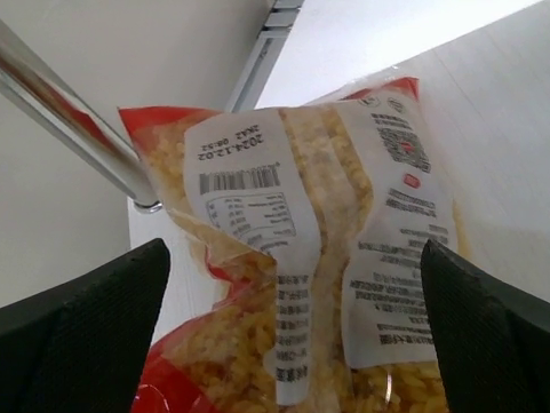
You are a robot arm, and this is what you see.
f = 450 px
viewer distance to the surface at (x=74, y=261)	355 mm
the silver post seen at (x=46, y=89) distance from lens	219 mm
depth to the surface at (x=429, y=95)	272 mm
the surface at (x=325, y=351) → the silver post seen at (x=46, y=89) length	176 mm
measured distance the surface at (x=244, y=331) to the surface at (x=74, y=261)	237 mm
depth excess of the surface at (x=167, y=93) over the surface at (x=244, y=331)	243 mm
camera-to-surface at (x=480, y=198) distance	229 mm
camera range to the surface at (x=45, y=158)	320 mm
